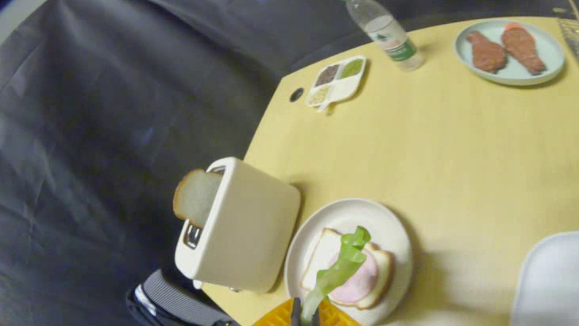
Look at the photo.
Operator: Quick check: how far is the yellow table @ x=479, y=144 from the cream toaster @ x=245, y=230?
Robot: around 14.9 inches
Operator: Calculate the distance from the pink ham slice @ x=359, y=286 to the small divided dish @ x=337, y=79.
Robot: around 20.4 inches
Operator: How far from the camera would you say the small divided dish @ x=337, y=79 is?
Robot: around 23.6 inches
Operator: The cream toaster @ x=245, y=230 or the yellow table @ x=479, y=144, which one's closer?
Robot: the yellow table
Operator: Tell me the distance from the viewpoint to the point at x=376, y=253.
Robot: around 11.8 inches
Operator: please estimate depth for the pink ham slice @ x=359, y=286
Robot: around 11.4 inches
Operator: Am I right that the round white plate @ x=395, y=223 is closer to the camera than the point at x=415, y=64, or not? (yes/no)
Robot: yes
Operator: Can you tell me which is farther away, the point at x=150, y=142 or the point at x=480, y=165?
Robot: the point at x=150, y=142
